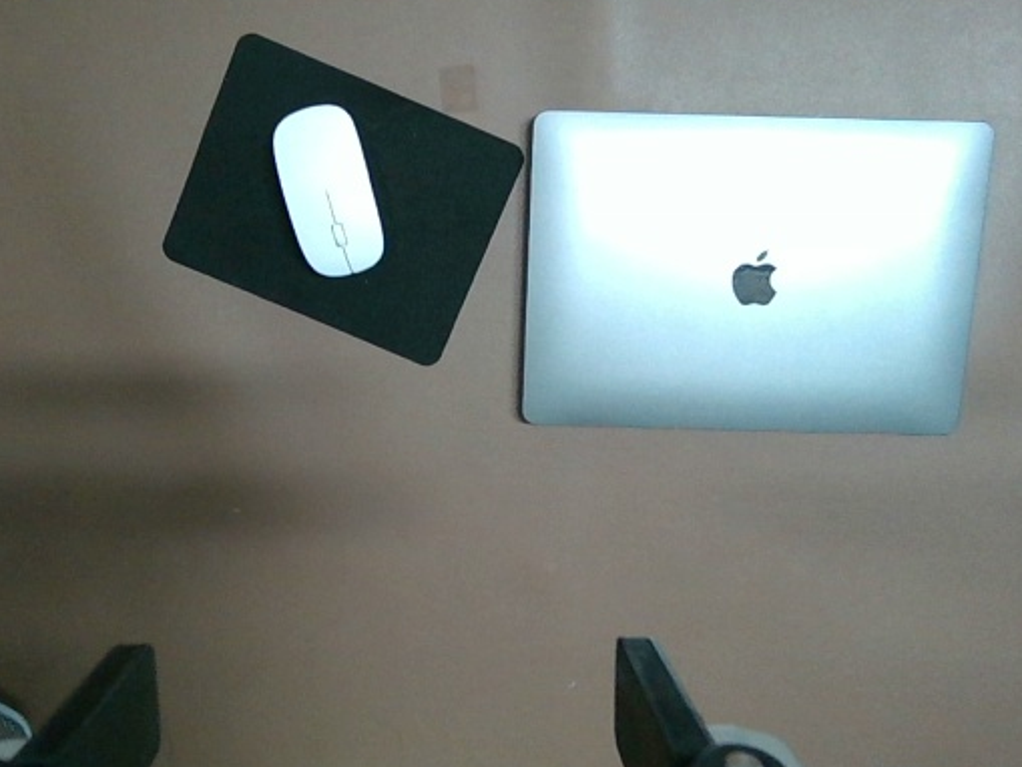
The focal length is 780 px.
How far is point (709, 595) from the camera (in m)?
0.565
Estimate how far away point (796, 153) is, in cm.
50.9
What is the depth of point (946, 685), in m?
0.571
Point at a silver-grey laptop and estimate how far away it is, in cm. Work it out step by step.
Position in the image: (739, 274)
Endpoints: (528, 267), (973, 279)
Span in pixels = sqrt((973 - 528)^2 + (279 - 267)^2) = 445 px
Actual span: about 30.0 cm
Distance from the camera = focal length * actual span / span in pixels = 780 * 30.0 / 445 = 52.6 cm
